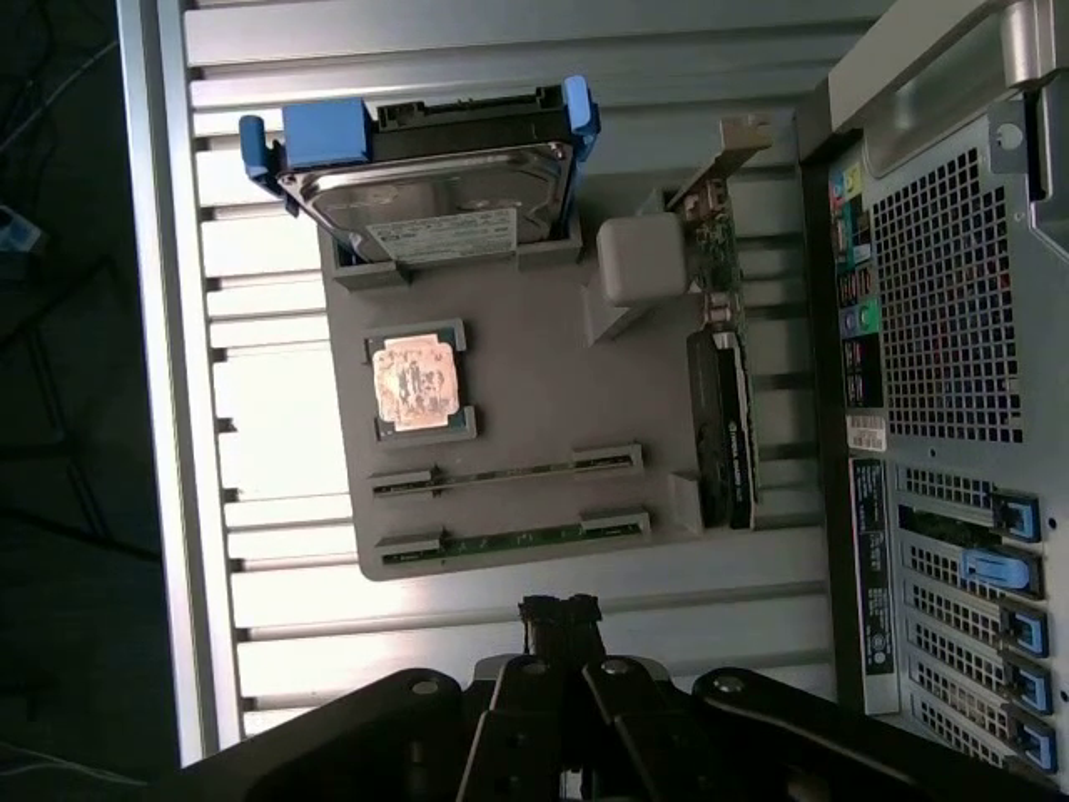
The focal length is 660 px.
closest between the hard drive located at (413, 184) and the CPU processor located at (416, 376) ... The hard drive.
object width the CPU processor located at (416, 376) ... 4.7 centimeters.
